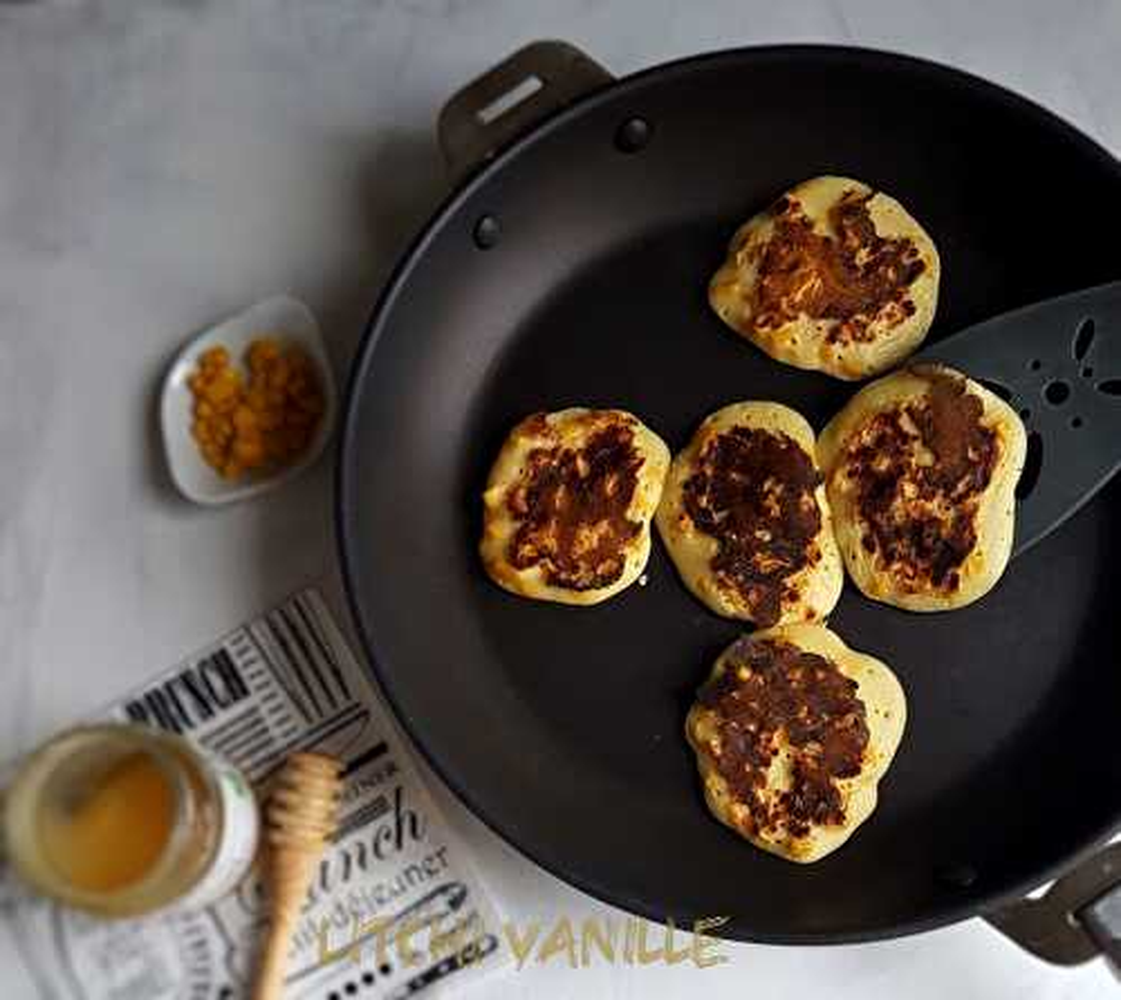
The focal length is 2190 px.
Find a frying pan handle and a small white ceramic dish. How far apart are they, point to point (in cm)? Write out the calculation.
Frying pan handle: at (512, 102), depth ≈ 74.7 cm
Small white ceramic dish: at (236, 344), depth ≈ 74.0 cm
Offset across the image ≈ 12.5 cm
Depth offset = 74.7 - 74.0 = 0.7 cm
Distance = √(offset across the image² + depth offset²) = √(12.5² + 0.7²) = 12.5 cm
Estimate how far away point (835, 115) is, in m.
0.743
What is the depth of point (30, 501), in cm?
74.4
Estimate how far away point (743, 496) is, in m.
0.728
